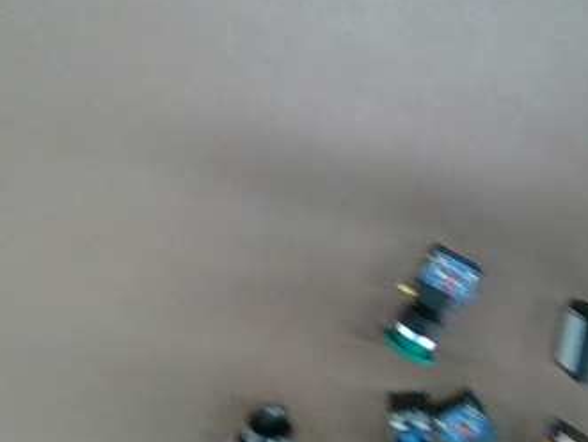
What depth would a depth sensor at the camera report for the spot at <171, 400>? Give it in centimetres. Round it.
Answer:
about 53 cm
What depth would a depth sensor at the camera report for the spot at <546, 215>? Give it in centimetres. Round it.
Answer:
about 46 cm
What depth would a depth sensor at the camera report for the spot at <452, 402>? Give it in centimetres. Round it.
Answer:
about 49 cm
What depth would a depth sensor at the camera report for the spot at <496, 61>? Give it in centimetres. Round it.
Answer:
about 45 cm
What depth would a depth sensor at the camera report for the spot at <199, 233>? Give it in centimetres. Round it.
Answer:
about 50 cm
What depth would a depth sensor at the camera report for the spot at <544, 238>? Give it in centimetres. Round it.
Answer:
about 47 cm
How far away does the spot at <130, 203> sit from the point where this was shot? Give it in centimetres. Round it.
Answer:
about 50 cm
